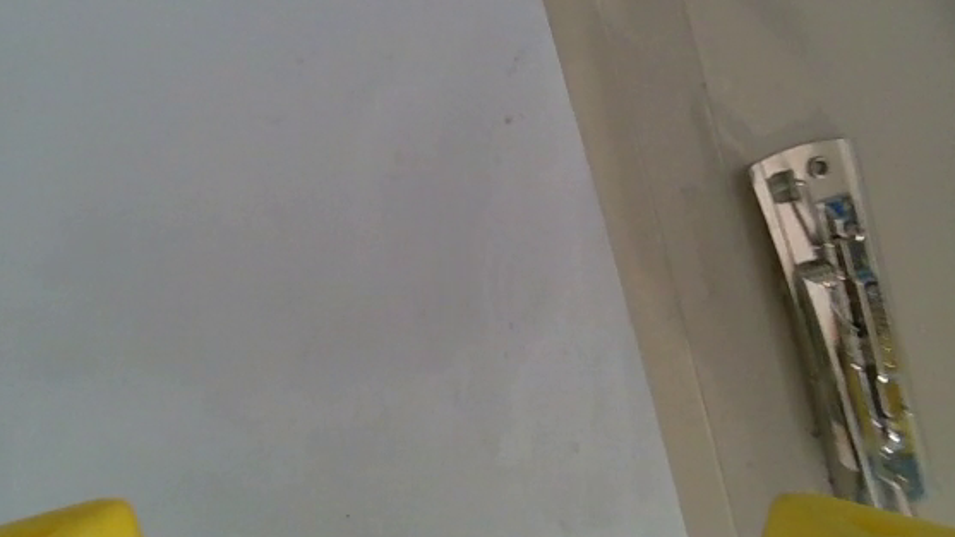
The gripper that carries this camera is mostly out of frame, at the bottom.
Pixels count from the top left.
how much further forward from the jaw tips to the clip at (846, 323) about 8.7 cm
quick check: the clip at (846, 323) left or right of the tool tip right
